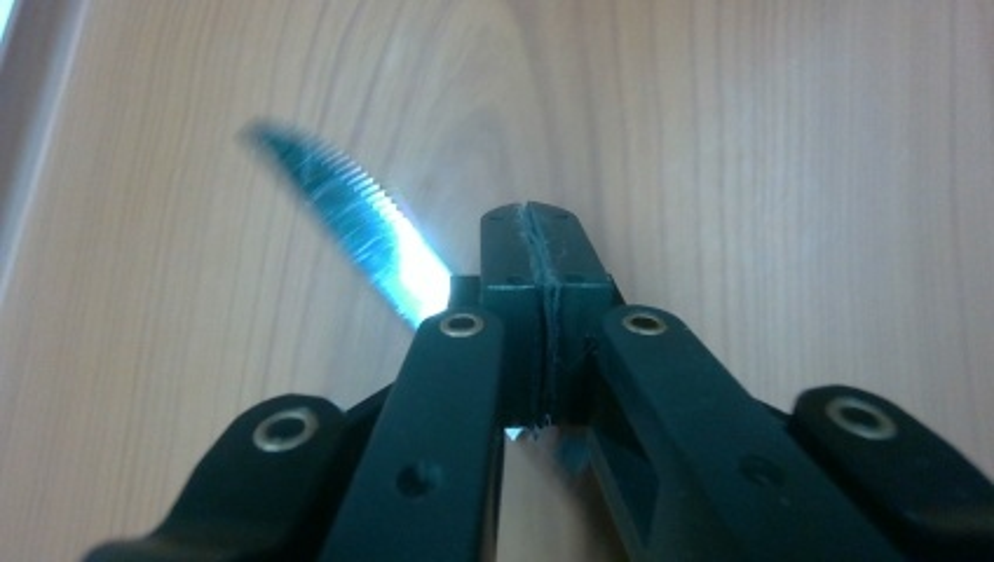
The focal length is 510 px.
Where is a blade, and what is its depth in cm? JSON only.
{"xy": [373, 232], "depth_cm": 12.0}
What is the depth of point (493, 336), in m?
0.074
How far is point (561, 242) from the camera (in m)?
0.094
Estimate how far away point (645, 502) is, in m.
0.071
